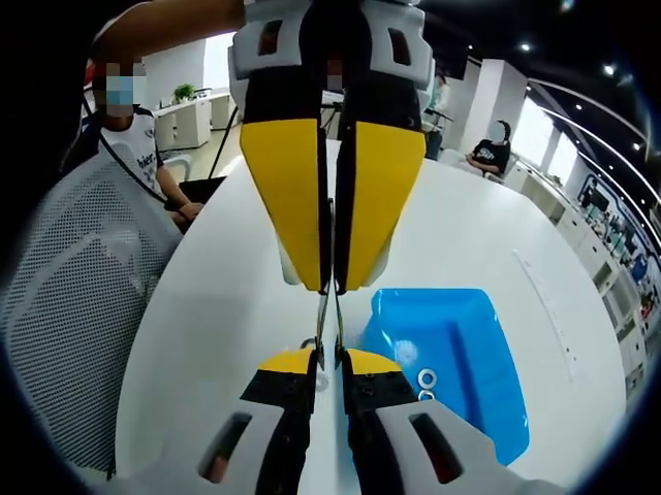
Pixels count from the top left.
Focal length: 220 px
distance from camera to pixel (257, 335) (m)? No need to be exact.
I'd say 0.17m.
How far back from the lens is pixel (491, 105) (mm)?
Roughly 2338mm from the viewpoint.
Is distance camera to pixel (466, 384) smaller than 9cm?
nope
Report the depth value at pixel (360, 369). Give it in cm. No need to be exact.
I'd say 8cm.
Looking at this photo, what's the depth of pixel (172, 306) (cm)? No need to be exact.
Close to 17cm.
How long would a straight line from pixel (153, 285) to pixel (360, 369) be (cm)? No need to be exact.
My estimate is 26cm.
